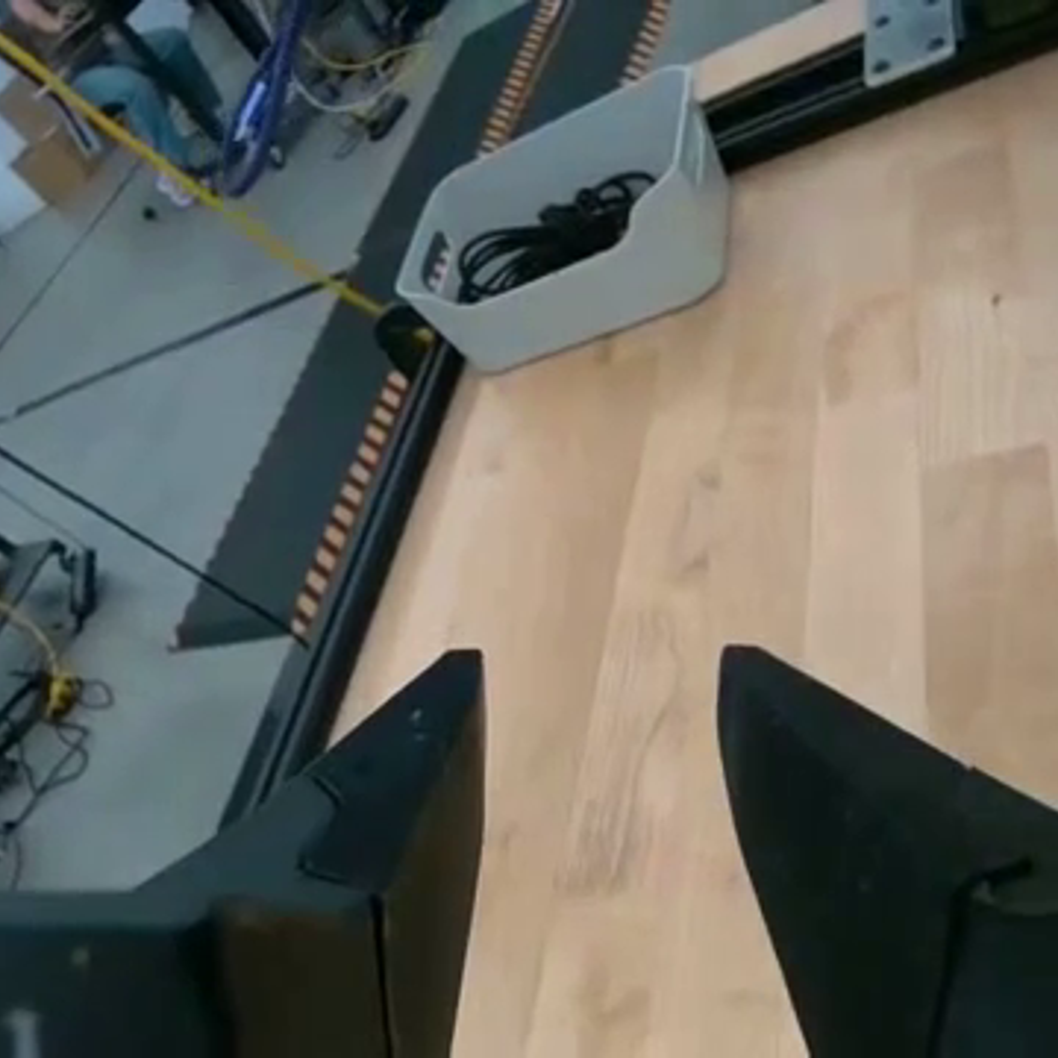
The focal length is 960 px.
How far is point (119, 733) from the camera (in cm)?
214.0
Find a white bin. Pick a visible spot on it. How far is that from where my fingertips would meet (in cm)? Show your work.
Where the fingertips would meet: at (601, 704), depth ≈ 11.0 cm
White bin: at (580, 280), depth ≈ 55.1 cm
Forward = object depth - fingertip depth = 55.1 - 11.0 = 44.1 cm
Right of the fingertips ≈ 2.9 cm
Down from the fingertips ≈ -16.8 cm
Straight-line distance = √(forward² + right² + down²) = √(44.1² + 2.9² + (-16.8)²) = 47.3 cm
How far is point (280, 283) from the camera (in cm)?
331.4
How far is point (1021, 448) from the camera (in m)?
0.381
